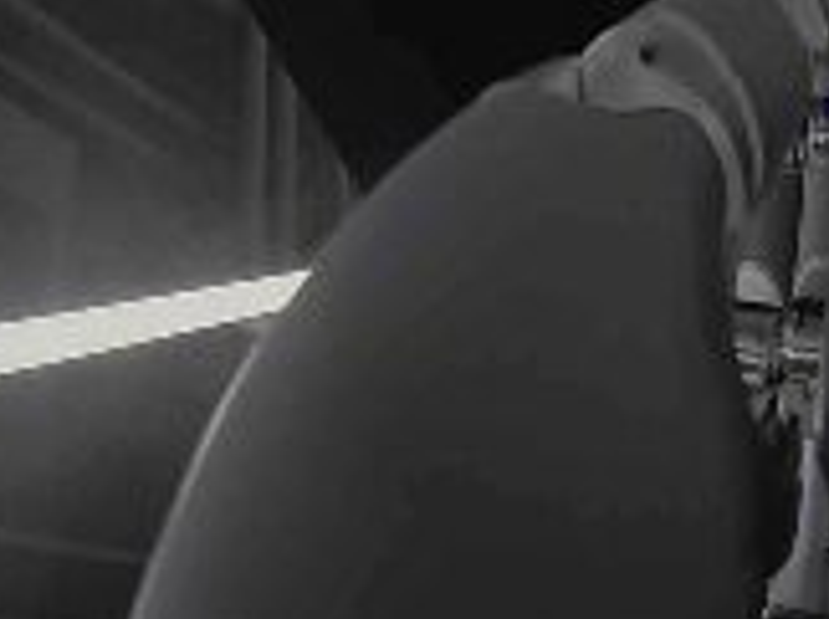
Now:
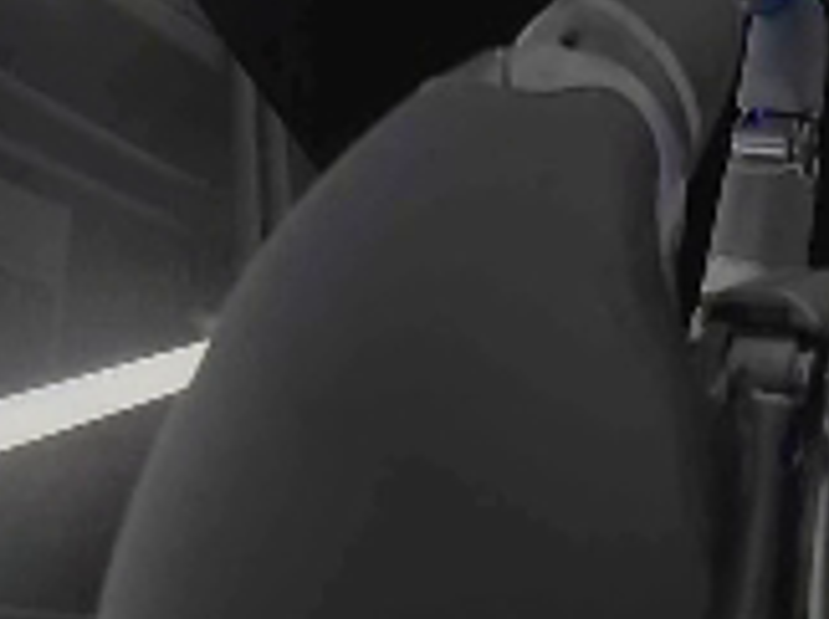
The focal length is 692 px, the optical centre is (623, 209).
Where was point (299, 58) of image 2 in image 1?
[315, 23]
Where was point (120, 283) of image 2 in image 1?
[123, 221]
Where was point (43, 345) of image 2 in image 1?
[43, 273]
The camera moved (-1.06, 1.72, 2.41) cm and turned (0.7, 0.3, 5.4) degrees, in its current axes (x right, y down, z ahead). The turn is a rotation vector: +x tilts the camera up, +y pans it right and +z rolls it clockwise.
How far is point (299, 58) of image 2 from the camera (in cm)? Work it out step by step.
Same point in image 1: (315, 23)
Lens distortion: too large to triangulate
Depth by eye ≈ 142.0 cm
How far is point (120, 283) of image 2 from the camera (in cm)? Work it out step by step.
Same point in image 1: (123, 221)
Lens distortion: too large to triangulate
Depth by eye ≈ 204.7 cm
